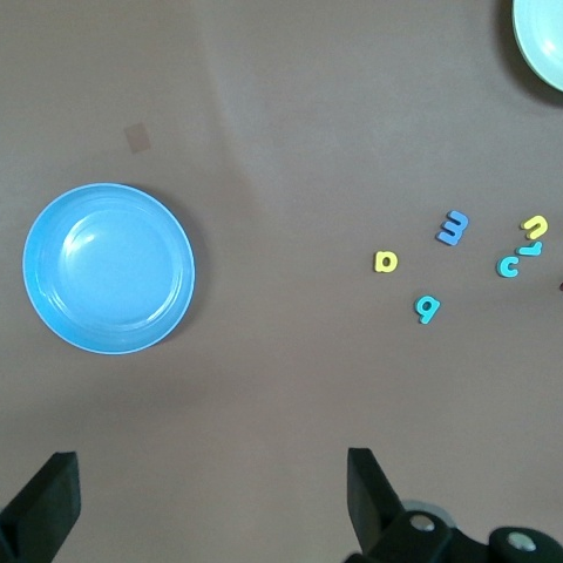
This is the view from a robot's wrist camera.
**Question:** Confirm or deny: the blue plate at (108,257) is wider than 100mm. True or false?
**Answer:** true

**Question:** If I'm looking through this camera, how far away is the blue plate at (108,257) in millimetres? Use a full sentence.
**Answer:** The blue plate at (108,257) appears at a camera distance of 537mm.

